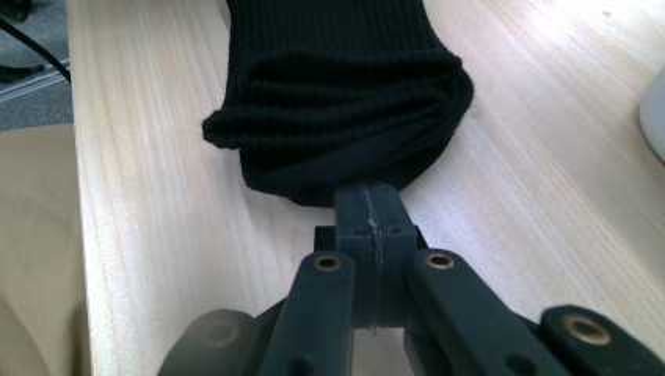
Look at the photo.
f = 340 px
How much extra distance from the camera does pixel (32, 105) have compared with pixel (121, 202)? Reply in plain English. 89.1 cm behind.
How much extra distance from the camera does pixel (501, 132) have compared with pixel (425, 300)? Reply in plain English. 6.8 cm behind.
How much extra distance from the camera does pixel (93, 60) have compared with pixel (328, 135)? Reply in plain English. 6.7 cm behind.
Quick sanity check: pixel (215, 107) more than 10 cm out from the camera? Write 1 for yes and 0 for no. 1
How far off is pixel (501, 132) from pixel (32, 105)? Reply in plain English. Estimated: 133.1 cm.
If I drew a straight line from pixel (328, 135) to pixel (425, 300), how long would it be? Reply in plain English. That's roughly 5.1 cm.
